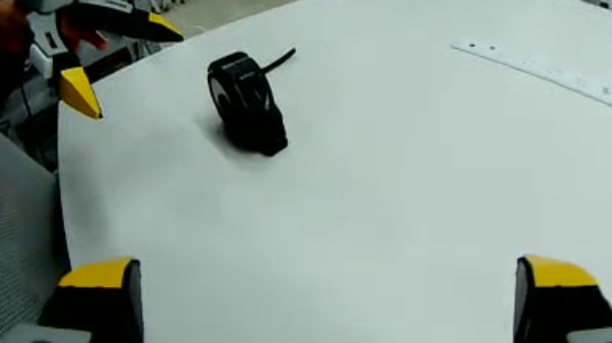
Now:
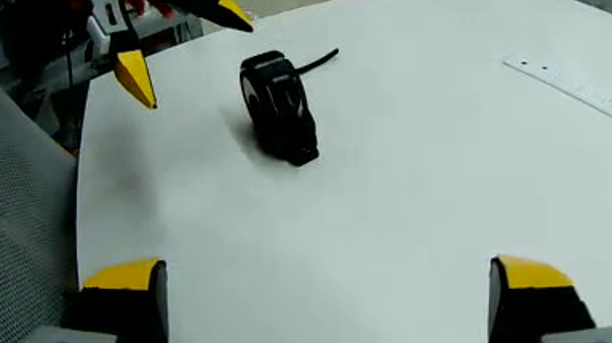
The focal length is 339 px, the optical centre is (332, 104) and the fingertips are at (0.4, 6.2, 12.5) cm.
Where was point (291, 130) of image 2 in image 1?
[260, 123]
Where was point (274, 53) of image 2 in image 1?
[238, 54]
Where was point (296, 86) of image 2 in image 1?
[262, 82]
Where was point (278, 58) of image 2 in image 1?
[243, 58]
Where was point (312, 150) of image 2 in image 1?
[282, 140]
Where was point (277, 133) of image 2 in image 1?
[246, 128]
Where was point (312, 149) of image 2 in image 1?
[282, 138]
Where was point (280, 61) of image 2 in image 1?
[245, 60]
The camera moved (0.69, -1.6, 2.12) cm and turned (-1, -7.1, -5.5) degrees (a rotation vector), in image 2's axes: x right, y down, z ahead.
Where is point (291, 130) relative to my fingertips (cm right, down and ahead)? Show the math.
In image 1: (260, 123)
Lens distortion: small
Corrected for the turn = (260, 123) rotated by (1, 7.1, 5.5) degrees = (302, 112)
Parallax in y = 112 - 130 = -18 px
Pixels from centre = 112 - 104 = 8 px
Depth = (focal length * move down - pixels from centre * move ahead) / parallax = (339 * (-1.6) - 8 * 2.12) / (-18) = (-542.4 - 16.96) / (-18) = -559.36 / (-18) = 31.1 cm
Right of the camera = (x - centre x) * depth / focal length = (291 - 332) * 31.1 / 339 = -3.8 cm
Down from the camera = (y - centre y) * depth / focal length = (130 - 104) * 31.1 / 339 = 2.4 cm
Offset = (right, down, depth) - fingertips = (-3.8, 2.4, 31.1) - (0.4, 6.2, 12.5) = (-4.2, -3.8, 18.6) cm
Between the fingers? no
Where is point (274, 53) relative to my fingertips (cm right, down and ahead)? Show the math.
In image 1: (238, 54)
Lens distortion: too large to triangulate
Estimated depth ≈ 31.8 cm
Right of the camera ≈ -5.6 cm
Down from the camera ≈ -4.9 cm
Offset = (right, down, depth) - fingertips = (-5.6, -4.9, 31.8) - (0.4, 6.2, 12.5) = (-6.0, -11.1, 19.3) cm
Between the fingers? no
